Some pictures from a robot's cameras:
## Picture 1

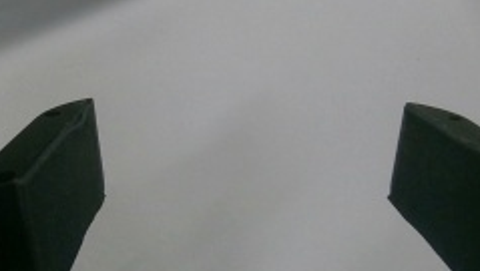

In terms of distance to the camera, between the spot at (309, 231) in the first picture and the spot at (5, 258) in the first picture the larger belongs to the spot at (309, 231) in the first picture.
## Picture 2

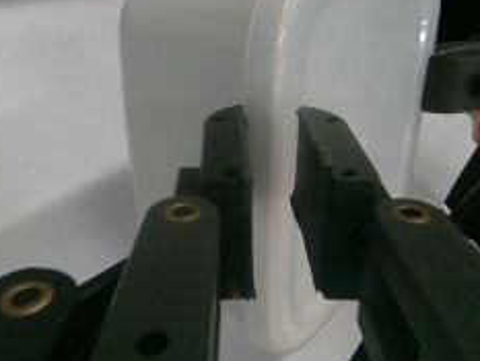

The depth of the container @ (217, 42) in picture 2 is 0.125 m.
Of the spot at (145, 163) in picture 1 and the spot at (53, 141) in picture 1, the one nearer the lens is the spot at (53, 141) in picture 1.
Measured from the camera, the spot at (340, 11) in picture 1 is 0.241 m away.
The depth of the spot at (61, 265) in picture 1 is 0.083 m.
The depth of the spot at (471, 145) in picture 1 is 0.085 m.
